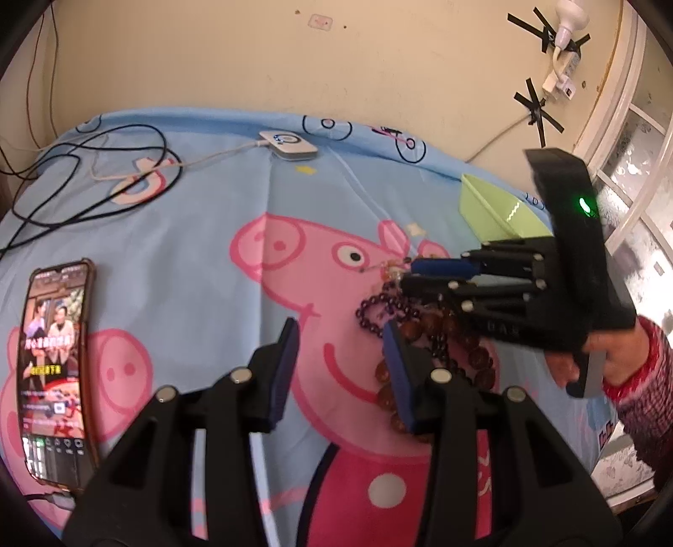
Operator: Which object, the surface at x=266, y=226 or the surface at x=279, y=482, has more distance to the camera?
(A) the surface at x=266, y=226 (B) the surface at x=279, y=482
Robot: A
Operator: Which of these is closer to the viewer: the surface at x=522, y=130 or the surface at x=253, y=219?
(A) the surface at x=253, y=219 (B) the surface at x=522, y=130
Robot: A
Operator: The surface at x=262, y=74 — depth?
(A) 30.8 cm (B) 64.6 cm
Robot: A
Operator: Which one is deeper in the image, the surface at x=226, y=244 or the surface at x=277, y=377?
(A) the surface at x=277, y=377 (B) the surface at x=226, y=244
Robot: B
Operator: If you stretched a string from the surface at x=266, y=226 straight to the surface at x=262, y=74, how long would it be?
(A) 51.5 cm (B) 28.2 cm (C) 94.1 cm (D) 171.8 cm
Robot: B
